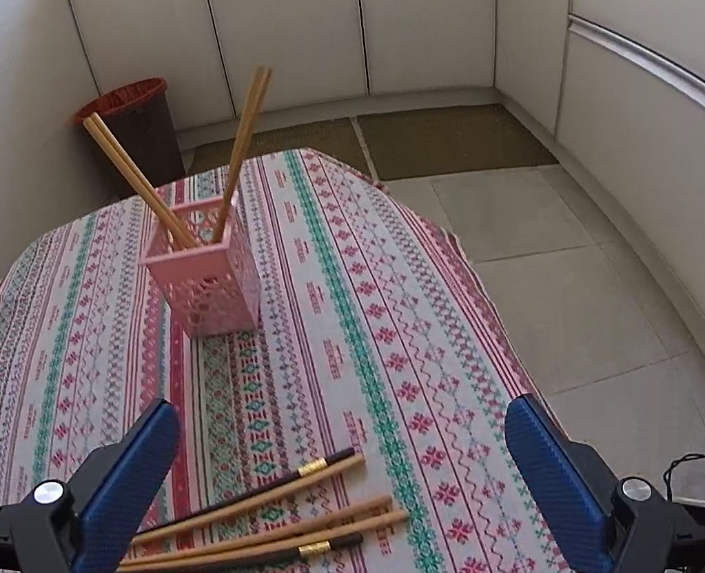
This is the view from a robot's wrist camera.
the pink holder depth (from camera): 326 millimetres
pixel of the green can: No green can in this image
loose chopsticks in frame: 1
